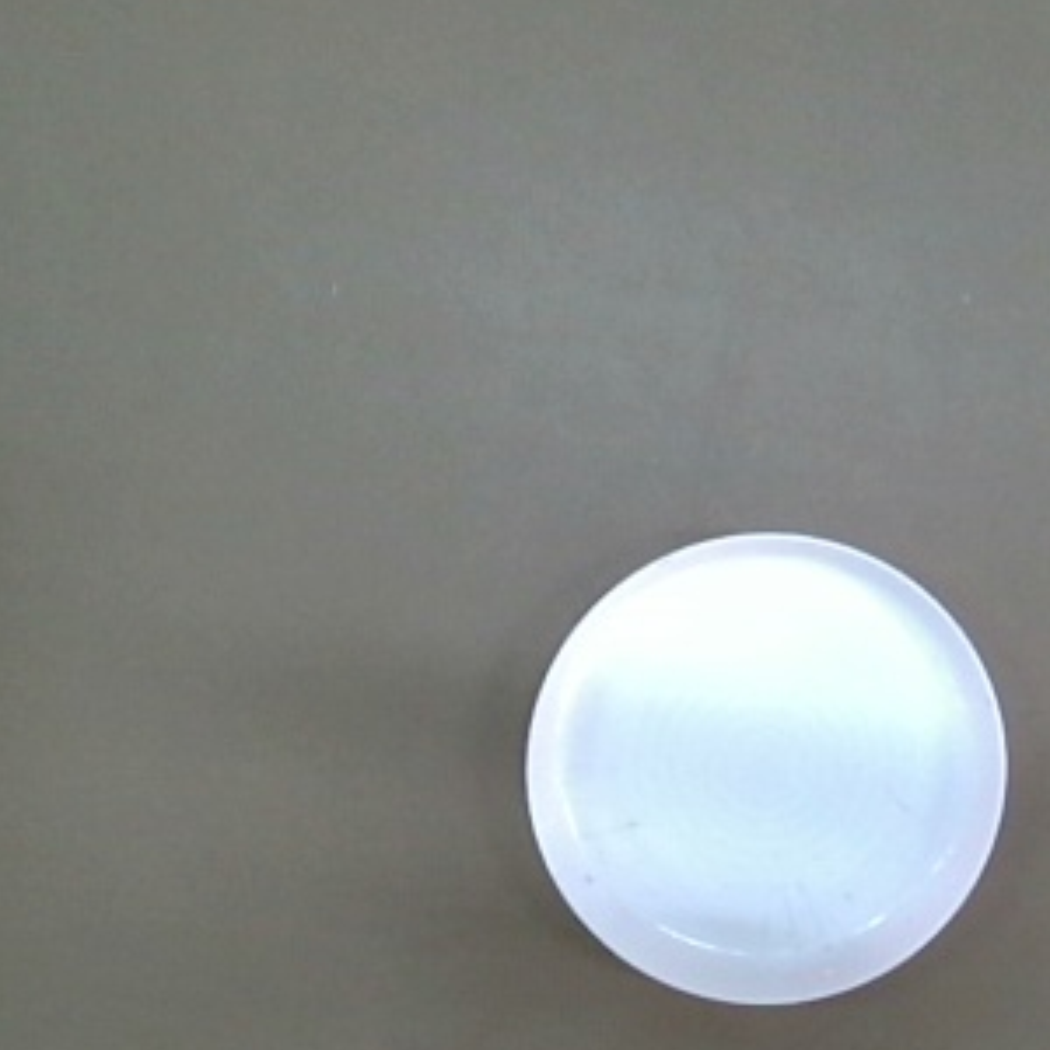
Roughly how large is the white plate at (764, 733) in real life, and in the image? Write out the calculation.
Physical size ≈ 18.5 cm
Edges: (530, 770), (1002, 770)
Apparent size = 1002 − 530 = 472 px
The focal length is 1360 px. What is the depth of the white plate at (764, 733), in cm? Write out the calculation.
Depth = focal length × physical size ÷ apparent size = 1360 × 18.5 ÷ 472 = 53.3 cm
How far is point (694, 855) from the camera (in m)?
0.54
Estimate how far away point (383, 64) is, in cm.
50.4
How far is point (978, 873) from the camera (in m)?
0.53
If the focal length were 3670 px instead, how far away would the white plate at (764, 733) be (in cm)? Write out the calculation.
Depth = focal length × physical size ÷ apparent size = 3670 × 18.5 ÷ 472 = 143.8 cm
